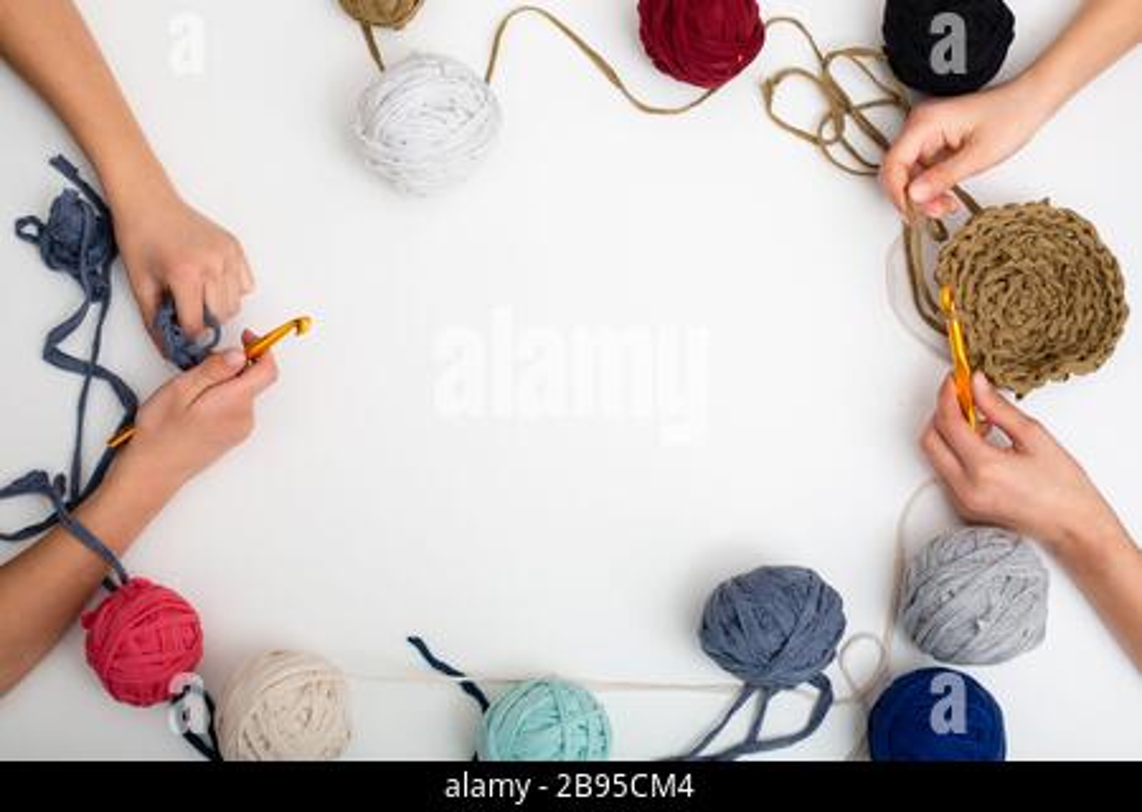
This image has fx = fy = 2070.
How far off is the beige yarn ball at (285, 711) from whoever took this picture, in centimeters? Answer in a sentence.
The beige yarn ball at (285, 711) appears at a camera distance of 127.2 cm.

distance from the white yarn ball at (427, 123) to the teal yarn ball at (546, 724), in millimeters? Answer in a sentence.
The segment joining the white yarn ball at (427, 123) and the teal yarn ball at (546, 724) has a length of 386 mm.

